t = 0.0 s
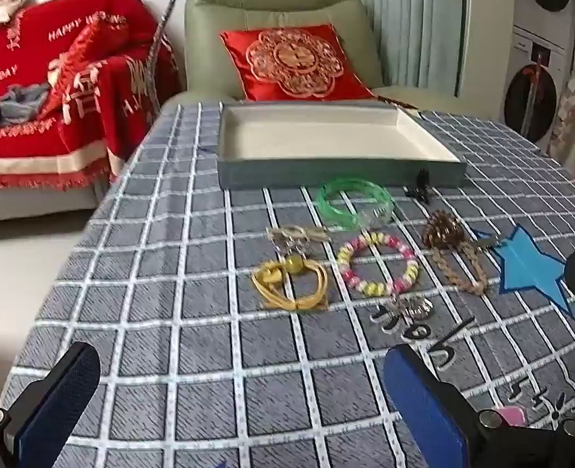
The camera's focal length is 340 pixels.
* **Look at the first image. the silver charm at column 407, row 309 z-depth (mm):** 223
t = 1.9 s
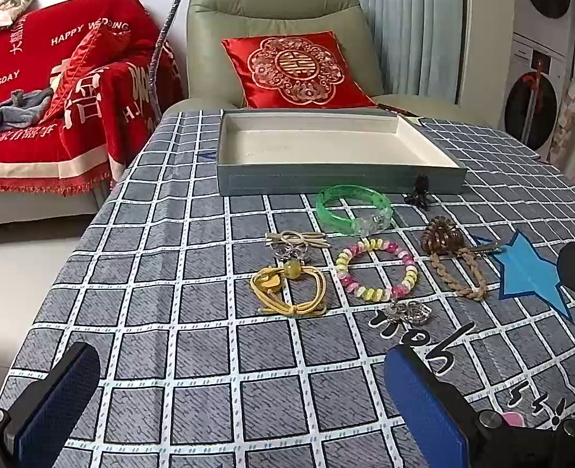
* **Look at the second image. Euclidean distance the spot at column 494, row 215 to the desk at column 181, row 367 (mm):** 361
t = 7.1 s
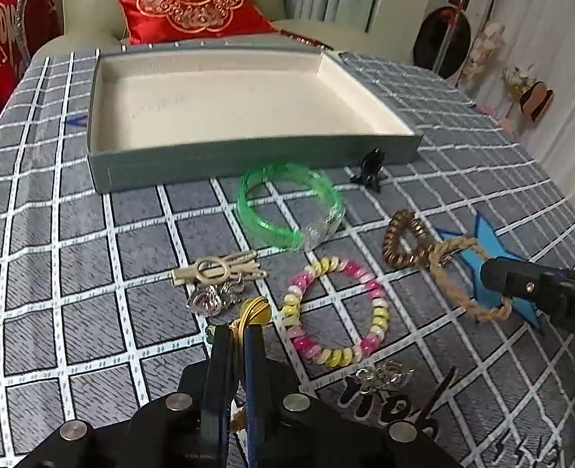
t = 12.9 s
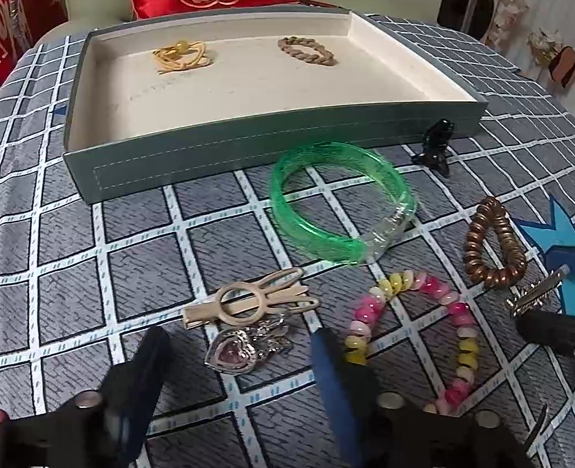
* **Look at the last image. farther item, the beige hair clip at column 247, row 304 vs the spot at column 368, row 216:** spot at column 368, row 216
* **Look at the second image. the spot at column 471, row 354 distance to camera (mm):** 196
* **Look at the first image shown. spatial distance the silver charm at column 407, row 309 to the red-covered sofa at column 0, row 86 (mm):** 1864
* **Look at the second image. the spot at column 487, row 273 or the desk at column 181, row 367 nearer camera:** desk at column 181, row 367
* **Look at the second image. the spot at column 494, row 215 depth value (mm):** 346
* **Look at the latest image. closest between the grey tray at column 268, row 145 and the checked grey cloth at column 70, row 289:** checked grey cloth
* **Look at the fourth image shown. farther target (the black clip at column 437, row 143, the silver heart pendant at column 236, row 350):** black clip
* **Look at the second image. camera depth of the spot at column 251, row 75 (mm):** 985
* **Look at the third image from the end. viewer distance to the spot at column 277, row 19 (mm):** 1140
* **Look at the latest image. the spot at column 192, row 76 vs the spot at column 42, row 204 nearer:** spot at column 42, row 204
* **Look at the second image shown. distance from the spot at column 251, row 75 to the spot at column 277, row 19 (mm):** 383
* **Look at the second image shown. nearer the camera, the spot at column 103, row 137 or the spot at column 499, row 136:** spot at column 499, row 136
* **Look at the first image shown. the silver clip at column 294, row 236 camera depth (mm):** 282
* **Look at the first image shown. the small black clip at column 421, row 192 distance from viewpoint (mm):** 342
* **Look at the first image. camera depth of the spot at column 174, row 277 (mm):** 243
